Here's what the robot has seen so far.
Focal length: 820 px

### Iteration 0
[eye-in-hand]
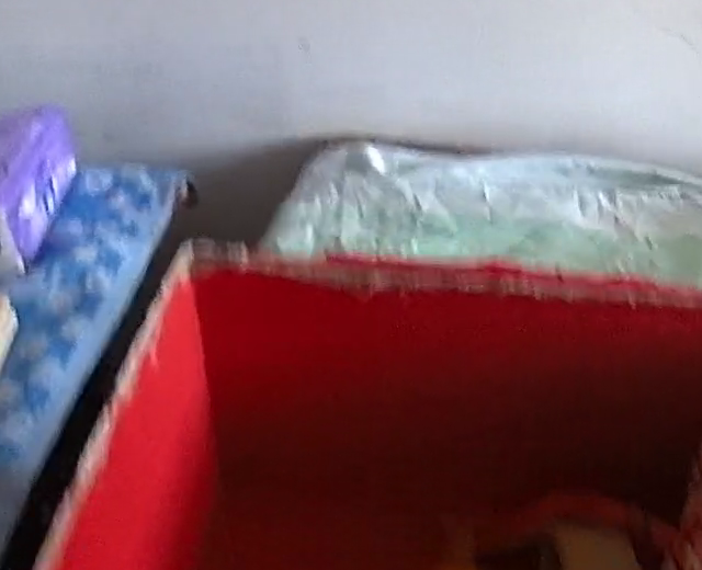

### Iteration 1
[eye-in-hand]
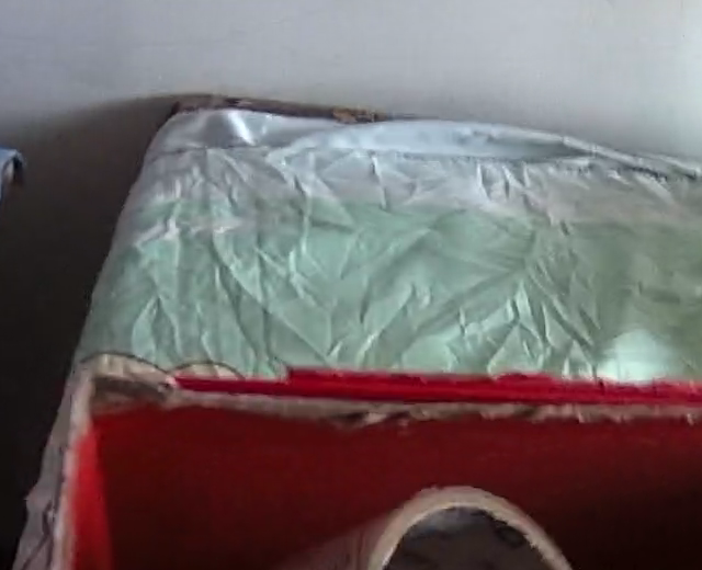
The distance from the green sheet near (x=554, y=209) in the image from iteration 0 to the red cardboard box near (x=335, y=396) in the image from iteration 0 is 328 millimeters.
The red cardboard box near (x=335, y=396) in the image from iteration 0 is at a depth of 328 millimeters.
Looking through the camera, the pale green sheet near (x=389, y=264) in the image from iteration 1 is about 456 millimeters away.
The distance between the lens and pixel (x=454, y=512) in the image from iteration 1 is 178 millimeters.
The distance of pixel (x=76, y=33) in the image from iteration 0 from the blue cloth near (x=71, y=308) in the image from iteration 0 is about 318 millimeters.
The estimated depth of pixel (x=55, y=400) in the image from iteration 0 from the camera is 450 millimeters.
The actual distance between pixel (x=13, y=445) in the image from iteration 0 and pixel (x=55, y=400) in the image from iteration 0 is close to 41 millimeters.
